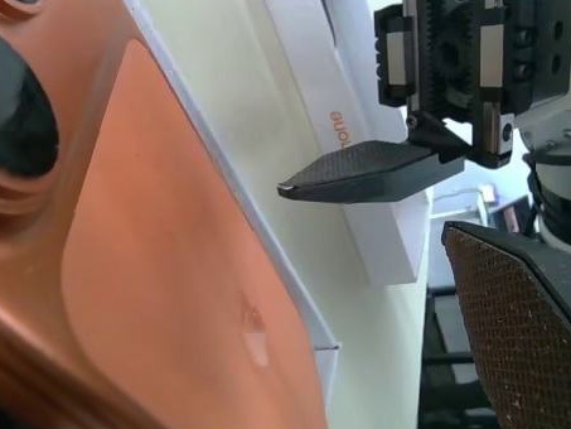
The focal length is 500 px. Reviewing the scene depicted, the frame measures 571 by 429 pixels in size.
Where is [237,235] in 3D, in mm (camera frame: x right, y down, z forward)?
(-12, 5, 123)

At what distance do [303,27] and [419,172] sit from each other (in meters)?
0.157

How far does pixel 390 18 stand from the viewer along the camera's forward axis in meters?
0.179

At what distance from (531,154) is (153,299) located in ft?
0.913

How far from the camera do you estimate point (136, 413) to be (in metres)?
0.063

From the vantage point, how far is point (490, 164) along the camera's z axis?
171 mm

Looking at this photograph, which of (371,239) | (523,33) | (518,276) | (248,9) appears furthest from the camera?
(371,239)

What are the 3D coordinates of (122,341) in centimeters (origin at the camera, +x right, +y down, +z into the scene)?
(-2.1, 1.7, 6.5)

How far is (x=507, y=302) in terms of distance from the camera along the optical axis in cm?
8.0

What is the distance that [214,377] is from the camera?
8.7 centimetres

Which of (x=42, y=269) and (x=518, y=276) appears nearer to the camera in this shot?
(x=42, y=269)

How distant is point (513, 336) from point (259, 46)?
21.4cm

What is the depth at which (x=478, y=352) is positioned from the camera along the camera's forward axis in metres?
0.087

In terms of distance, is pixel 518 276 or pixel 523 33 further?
pixel 523 33

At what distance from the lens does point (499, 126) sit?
16.3 centimetres

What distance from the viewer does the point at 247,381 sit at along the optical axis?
10.3 centimetres

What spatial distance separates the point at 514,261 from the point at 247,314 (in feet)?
0.201

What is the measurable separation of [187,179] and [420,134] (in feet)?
0.342

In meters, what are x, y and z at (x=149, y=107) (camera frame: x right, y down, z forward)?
(-0.025, -0.020, 0.089)

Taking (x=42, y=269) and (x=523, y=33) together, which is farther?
(x=523, y=33)

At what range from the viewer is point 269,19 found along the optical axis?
275 millimetres

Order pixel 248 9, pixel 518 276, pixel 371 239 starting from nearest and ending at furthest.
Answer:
pixel 518 276, pixel 248 9, pixel 371 239

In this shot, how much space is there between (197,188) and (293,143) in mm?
171
